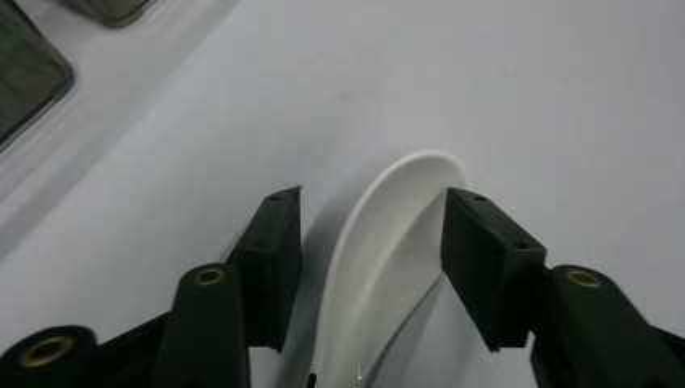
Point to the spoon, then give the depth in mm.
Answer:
(388, 267), 91 mm

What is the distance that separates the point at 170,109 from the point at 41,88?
0.143ft

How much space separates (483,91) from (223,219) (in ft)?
0.36

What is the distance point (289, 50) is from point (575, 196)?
0.12m

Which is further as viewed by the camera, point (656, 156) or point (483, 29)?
point (483, 29)

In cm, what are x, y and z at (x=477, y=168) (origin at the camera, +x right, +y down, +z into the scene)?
(4.8, -0.9, 12.4)

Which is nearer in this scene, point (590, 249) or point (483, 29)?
point (590, 249)

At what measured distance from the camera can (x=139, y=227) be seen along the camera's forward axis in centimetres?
11.3

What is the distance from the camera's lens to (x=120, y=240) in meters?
0.11

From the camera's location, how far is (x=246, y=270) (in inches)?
2.72

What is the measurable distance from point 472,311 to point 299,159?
7.5 cm

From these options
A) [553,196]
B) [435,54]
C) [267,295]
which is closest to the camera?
[267,295]

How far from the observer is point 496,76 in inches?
5.54

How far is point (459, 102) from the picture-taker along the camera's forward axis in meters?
0.14

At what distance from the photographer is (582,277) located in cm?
6.3

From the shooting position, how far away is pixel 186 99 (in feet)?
0.44

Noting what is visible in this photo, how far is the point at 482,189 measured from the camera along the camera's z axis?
4.73 inches

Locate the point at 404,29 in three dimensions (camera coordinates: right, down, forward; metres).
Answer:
(0.027, -0.070, 0.149)
